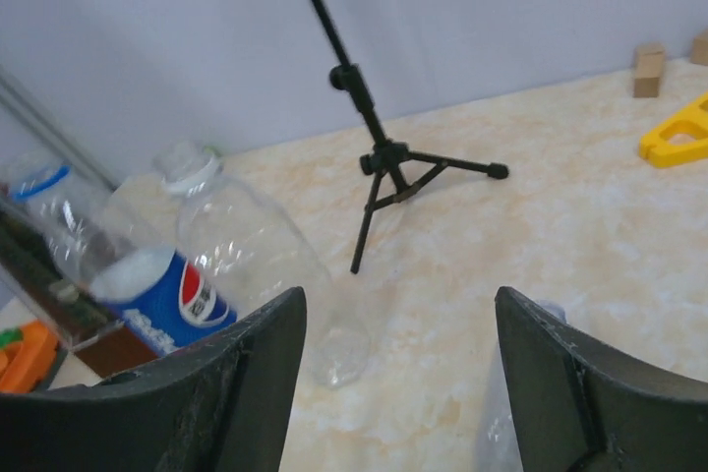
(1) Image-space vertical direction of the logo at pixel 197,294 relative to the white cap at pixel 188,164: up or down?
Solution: down
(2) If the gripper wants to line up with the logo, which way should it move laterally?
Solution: left
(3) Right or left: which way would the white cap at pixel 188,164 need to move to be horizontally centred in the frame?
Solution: right
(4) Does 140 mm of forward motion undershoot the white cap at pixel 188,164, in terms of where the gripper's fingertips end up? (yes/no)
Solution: no
